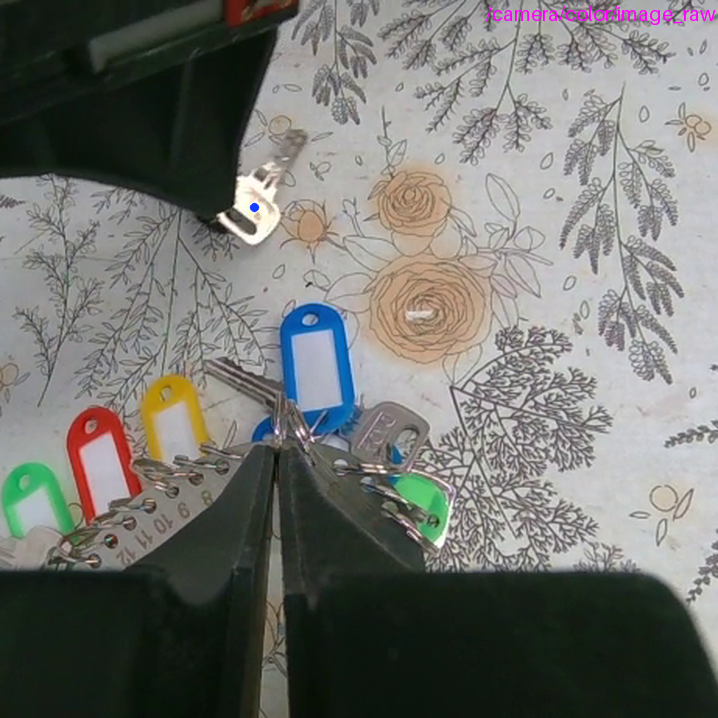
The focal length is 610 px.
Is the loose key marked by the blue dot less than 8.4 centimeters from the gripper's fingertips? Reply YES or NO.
NO
